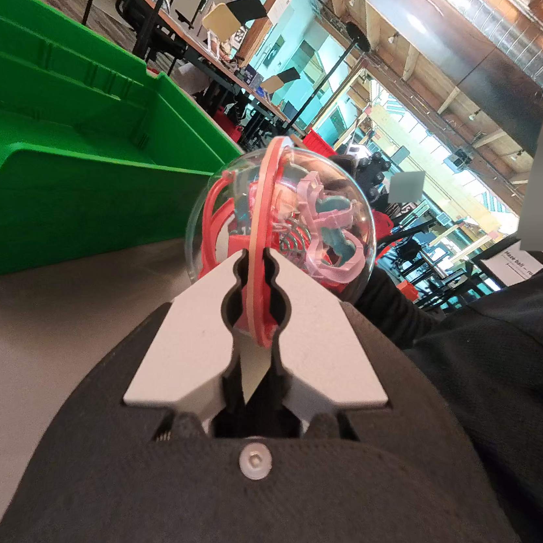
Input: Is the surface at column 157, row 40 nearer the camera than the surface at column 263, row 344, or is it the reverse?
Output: The surface at column 263, row 344.
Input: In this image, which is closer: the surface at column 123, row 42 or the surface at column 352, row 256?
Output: The surface at column 352, row 256.
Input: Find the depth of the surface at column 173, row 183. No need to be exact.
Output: 20 cm.
